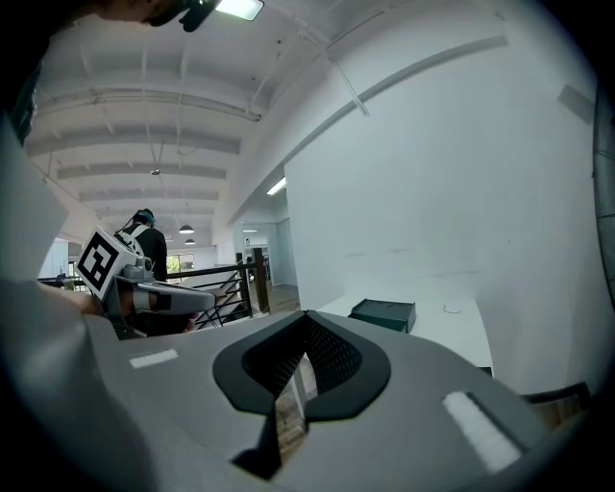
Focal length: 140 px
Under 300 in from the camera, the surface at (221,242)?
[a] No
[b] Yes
[b] Yes
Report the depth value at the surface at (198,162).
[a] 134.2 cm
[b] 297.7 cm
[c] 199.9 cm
[b] 297.7 cm
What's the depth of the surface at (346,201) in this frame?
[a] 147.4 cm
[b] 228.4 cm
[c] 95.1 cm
[c] 95.1 cm
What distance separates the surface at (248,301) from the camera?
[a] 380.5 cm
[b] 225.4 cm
[b] 225.4 cm
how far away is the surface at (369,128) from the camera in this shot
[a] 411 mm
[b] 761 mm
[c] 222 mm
[b] 761 mm
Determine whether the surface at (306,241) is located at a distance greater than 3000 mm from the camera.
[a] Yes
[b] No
[b] No
